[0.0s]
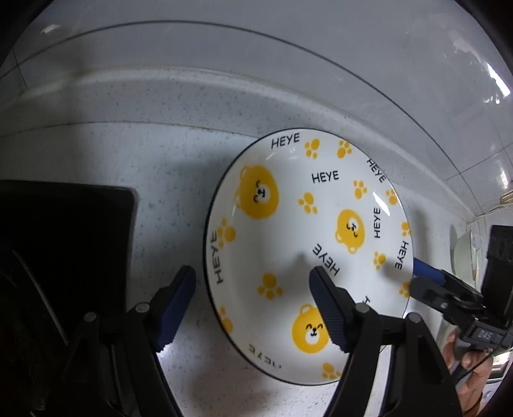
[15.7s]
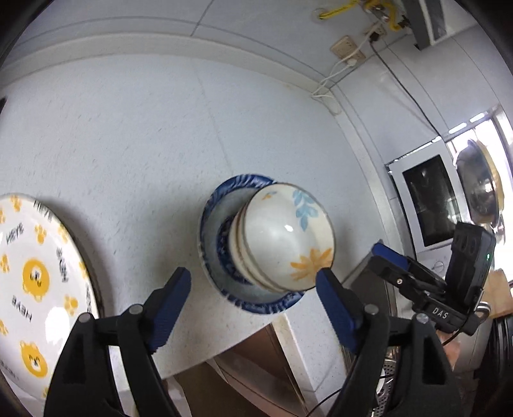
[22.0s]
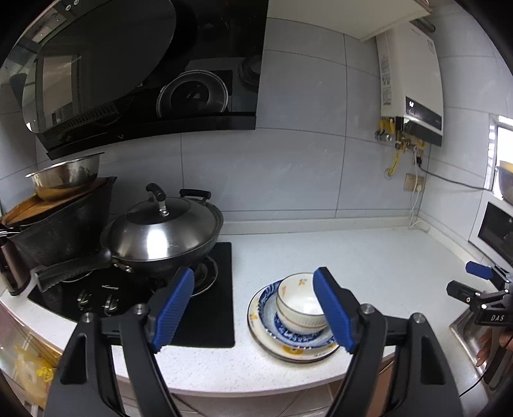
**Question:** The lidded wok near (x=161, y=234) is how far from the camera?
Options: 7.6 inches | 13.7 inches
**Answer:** 13.7 inches

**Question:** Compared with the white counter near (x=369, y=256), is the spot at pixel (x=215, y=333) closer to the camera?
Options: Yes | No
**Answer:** Yes

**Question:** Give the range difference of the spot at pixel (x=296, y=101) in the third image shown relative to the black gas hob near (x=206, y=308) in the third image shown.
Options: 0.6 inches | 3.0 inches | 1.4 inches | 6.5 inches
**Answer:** 6.5 inches

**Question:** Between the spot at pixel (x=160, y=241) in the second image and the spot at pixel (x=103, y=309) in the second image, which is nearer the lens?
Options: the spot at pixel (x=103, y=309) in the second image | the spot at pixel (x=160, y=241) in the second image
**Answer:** the spot at pixel (x=103, y=309) in the second image

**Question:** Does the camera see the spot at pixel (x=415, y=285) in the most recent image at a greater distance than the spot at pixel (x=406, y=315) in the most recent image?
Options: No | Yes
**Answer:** Yes

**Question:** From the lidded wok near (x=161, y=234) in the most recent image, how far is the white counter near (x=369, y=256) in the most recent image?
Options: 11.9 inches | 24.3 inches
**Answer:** 24.3 inches

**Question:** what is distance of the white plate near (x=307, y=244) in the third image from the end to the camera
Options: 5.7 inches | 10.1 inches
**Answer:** 5.7 inches

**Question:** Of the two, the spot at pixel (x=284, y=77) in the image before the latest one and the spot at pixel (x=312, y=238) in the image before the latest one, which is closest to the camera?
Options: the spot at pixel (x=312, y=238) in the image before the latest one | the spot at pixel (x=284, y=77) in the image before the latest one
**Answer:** the spot at pixel (x=312, y=238) in the image before the latest one

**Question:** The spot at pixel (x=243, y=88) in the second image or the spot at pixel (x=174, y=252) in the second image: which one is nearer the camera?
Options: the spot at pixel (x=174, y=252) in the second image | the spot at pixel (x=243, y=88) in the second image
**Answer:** the spot at pixel (x=174, y=252) in the second image

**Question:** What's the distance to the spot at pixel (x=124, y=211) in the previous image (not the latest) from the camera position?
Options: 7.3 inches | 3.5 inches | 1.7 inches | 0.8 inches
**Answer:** 7.3 inches

